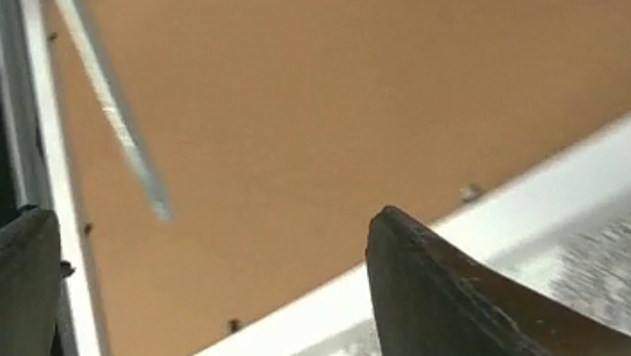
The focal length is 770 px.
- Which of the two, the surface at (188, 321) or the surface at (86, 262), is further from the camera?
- the surface at (86, 262)
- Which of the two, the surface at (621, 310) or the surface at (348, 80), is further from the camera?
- the surface at (348, 80)
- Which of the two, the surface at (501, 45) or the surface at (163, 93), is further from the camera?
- the surface at (163, 93)
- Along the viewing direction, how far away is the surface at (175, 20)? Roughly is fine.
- 38 centimeters
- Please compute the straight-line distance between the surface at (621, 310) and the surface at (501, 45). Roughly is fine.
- 9 centimeters
